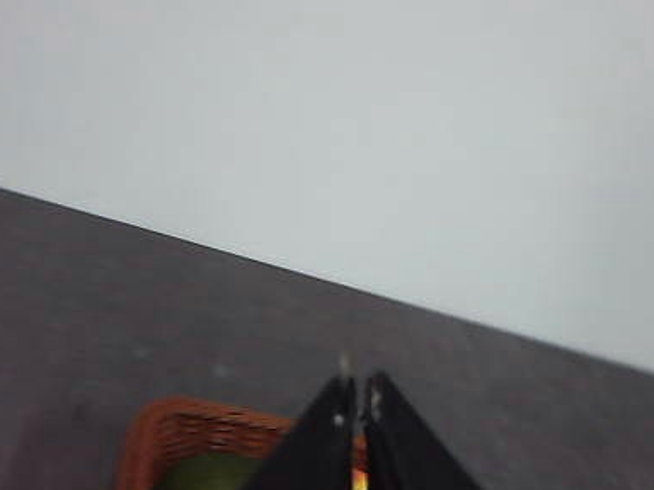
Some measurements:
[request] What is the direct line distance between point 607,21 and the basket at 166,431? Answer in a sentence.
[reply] The distance from point 607,21 to the basket at 166,431 is 545 mm.
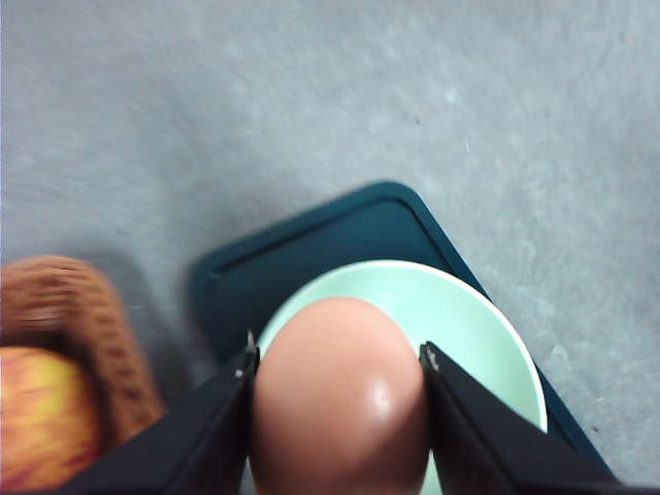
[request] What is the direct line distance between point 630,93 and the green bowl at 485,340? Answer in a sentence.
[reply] The distance from point 630,93 to the green bowl at 485,340 is 294 mm.
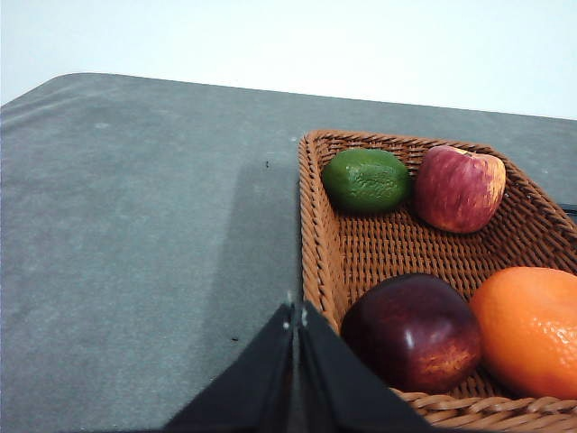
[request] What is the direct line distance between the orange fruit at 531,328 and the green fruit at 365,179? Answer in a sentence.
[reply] The distance from the orange fruit at 531,328 to the green fruit at 365,179 is 174 mm.
